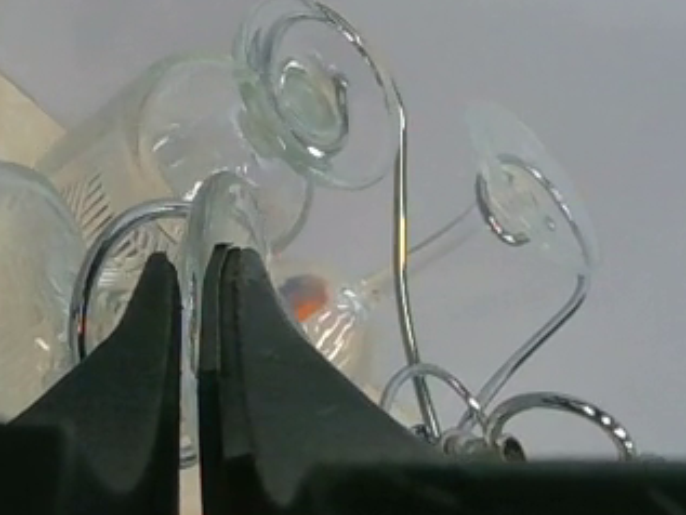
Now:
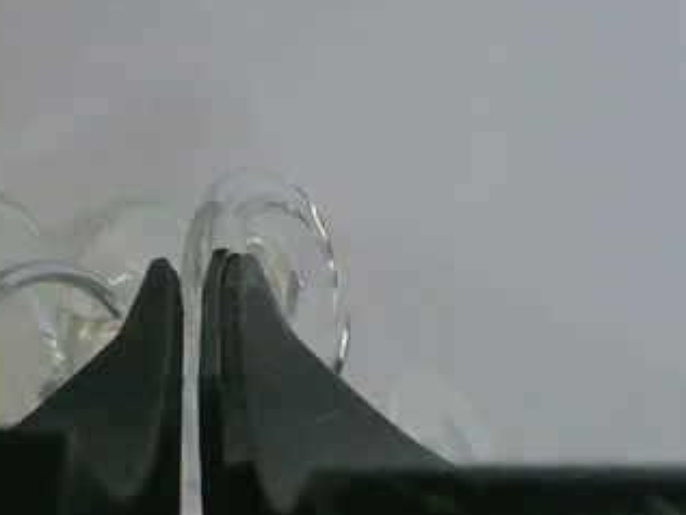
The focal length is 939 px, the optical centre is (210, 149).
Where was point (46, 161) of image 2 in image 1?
[99, 12]
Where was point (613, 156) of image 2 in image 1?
out of view
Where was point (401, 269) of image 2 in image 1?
[456, 17]
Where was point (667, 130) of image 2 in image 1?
out of view
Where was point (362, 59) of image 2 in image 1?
out of view
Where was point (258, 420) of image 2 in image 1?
on the gripper
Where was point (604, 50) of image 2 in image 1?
out of view
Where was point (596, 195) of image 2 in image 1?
out of view
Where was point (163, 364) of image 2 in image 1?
on the gripper
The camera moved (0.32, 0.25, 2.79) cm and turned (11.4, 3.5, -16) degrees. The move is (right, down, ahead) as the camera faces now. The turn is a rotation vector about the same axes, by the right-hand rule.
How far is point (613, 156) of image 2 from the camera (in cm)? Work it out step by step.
Same point in image 1: out of view, so can't triangulate
Estimated depth: about 46.0 cm
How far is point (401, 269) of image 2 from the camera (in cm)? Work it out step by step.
Same point in image 1: (456, 17)
Lens distortion: small
Corrected for the turn = (456, 17) rotated by (-11.4, -3.5, 16) degrees = (396, 267)
Parallax in x = 396 - 401 = -5 px, too small to triangulate
Estimated depth: about 52.6 cm
